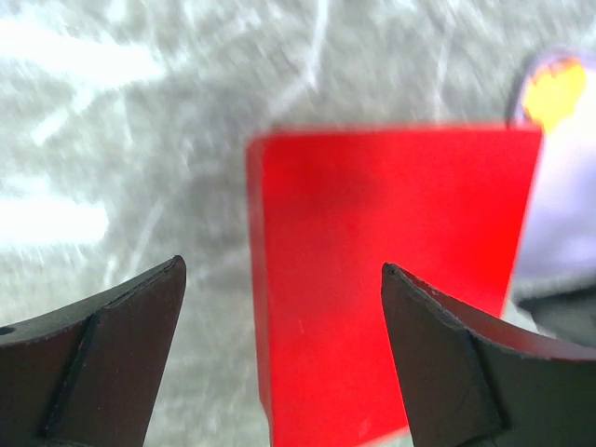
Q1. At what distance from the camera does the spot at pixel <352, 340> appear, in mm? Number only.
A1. 247

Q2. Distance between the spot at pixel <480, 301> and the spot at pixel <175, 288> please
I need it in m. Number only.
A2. 0.237

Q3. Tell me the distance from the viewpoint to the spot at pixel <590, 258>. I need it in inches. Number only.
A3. 17.4

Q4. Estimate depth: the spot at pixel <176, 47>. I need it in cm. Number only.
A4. 21.9

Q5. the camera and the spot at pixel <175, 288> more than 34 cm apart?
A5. no

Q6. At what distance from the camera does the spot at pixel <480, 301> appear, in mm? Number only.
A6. 279

